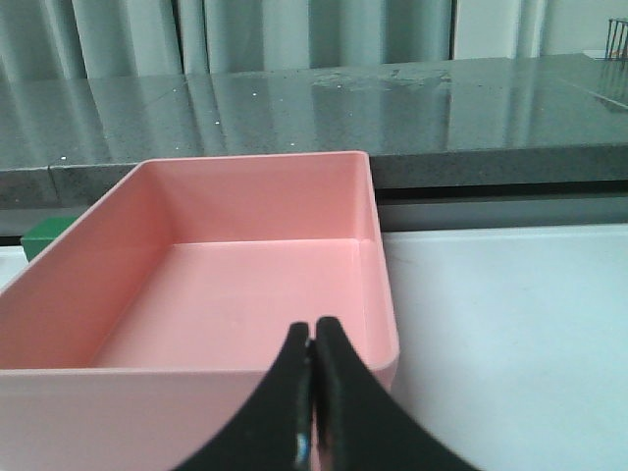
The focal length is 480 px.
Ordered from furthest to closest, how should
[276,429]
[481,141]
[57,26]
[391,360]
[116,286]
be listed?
1. [57,26]
2. [481,141]
3. [116,286]
4. [391,360]
5. [276,429]

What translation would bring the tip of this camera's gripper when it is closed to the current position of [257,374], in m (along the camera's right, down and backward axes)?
(-0.028, 0.038, -0.109)

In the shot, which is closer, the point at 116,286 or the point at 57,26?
the point at 116,286

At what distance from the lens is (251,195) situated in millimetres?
523

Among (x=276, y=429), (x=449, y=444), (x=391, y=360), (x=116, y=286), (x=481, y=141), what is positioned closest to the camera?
(x=276, y=429)

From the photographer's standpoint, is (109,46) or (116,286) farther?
(109,46)

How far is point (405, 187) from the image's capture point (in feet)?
1.736

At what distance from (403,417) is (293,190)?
0.451 meters

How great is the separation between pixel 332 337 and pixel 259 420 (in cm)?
3.2

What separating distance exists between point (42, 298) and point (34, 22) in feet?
3.424

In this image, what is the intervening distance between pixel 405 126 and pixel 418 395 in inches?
14.55

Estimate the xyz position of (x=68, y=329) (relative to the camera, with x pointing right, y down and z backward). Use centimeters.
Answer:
(-17.7, 7.7, -35.6)

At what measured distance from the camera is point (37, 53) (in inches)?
45.38

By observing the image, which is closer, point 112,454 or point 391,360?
point 391,360

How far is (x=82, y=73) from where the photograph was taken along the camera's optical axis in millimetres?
1155

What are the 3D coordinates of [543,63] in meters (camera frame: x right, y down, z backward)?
(0.465, -0.322, -0.976)

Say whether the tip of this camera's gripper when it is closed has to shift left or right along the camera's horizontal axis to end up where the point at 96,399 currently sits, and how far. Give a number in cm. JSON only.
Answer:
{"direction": "left", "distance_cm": 10.8}

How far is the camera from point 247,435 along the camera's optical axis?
69 mm

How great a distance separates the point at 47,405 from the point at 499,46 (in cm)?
109.5

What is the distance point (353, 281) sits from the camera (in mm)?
465

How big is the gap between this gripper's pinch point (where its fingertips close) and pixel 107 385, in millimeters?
161

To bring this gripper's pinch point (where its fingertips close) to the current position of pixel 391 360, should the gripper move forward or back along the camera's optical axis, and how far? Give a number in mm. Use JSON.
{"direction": "forward", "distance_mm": 107}

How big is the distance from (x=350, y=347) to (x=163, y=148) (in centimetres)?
53.7

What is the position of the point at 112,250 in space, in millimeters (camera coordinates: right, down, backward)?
(-175, 23, -427)

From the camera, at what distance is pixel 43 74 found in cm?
117.0

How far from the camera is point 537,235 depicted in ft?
1.747

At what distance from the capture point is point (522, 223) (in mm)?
554
